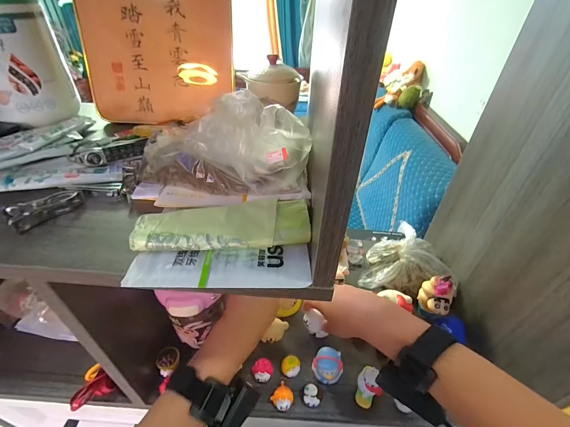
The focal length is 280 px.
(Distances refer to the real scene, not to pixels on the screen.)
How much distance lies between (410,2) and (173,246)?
8.082ft

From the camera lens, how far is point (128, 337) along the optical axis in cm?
36.7

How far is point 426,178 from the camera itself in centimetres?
111.1

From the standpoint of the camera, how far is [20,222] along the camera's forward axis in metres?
0.23

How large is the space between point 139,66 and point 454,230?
1.908 ft

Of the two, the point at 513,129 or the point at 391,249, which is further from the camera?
the point at 391,249

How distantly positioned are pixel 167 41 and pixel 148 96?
3.07 inches

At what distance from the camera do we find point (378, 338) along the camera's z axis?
0.997 ft

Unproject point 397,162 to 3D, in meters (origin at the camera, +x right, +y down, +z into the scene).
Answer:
(0.545, -0.247, 1.346)

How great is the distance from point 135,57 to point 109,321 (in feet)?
1.13

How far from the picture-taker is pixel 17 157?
0.941 feet

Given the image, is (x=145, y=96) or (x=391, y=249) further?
(x=391, y=249)

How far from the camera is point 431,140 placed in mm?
1306

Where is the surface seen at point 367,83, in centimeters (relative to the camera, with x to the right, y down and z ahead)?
(3.4, -5.3, 11.3)

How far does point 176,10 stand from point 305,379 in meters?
0.53

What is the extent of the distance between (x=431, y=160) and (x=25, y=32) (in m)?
1.25

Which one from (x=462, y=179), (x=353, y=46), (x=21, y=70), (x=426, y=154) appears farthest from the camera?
(x=426, y=154)

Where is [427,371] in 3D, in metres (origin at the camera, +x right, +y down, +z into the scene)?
(0.134, 0.149, 0.261)

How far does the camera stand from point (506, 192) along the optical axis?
1.299ft

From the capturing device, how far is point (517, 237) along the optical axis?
0.37 m

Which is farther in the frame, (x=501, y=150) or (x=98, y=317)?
(x=501, y=150)

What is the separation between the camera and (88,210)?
25.4 cm

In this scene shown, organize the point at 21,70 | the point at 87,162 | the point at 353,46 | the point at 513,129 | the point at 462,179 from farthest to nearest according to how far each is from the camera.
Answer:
the point at 462,179 → the point at 513,129 → the point at 21,70 → the point at 87,162 → the point at 353,46
